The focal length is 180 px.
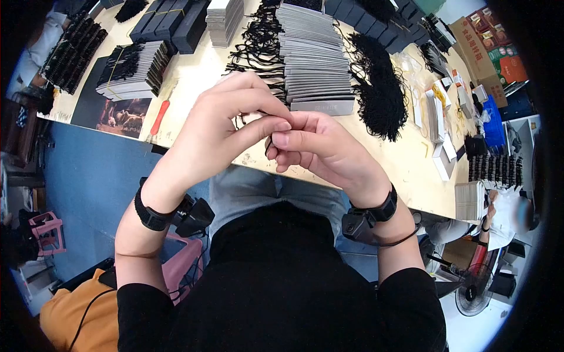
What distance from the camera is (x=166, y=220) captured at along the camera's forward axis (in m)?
0.181

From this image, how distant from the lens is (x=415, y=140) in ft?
1.111

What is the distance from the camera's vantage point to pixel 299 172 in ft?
0.967

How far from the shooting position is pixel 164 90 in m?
0.268

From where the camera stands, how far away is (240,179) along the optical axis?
0.429 meters

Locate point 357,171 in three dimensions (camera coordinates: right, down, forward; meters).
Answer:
(0.090, -0.004, 0.172)

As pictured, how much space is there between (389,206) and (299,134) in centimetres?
16.4

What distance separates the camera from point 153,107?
0.265m

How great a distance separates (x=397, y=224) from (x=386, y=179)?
10.3cm

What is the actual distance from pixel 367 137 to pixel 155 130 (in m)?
0.399

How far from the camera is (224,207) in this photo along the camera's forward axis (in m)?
0.420

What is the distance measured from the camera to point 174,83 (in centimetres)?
27.0

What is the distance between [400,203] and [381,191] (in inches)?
3.42

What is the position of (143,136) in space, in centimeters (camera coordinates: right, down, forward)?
(-23.0, -7.1, 26.3)

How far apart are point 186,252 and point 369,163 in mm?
885

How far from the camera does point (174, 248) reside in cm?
89.1

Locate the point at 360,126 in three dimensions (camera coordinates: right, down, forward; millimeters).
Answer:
(177, -96, 314)
